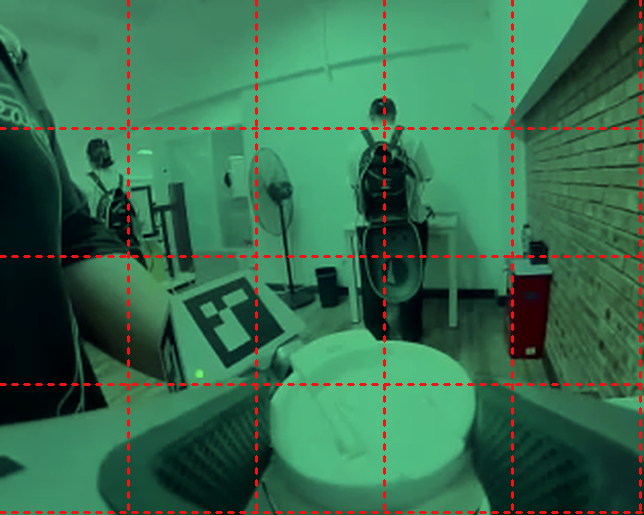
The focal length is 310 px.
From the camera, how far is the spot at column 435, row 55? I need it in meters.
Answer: 2.00
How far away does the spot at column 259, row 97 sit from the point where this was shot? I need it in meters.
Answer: 2.71
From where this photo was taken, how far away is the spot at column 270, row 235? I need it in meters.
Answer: 3.01
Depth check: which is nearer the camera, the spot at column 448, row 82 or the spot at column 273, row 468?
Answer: spot at column 273, row 468
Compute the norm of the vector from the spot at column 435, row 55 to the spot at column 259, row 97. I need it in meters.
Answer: 1.65
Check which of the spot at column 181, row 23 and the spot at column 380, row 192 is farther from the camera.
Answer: spot at column 181, row 23
